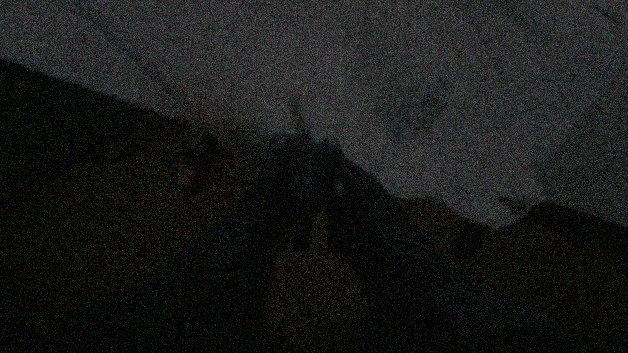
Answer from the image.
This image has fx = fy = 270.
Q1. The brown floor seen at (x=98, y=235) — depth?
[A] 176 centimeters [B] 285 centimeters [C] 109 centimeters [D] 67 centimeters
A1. C

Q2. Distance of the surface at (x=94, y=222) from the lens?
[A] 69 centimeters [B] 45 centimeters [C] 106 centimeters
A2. C

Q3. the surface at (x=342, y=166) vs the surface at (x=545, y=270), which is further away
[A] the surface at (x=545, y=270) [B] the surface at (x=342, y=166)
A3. A

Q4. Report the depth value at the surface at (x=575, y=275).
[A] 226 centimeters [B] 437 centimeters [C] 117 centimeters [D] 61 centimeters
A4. C

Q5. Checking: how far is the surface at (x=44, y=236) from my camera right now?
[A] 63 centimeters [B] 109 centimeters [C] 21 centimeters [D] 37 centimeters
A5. B

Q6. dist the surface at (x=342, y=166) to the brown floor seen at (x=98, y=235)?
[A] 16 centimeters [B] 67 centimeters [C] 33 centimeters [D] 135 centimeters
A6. D

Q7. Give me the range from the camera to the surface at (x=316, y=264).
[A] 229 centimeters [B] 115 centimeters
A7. B

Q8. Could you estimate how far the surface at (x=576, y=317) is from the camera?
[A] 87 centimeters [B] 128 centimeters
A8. B

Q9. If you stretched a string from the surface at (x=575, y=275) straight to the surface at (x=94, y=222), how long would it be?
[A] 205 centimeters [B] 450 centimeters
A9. A

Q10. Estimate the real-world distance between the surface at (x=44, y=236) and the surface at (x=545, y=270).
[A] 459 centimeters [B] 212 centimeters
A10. B

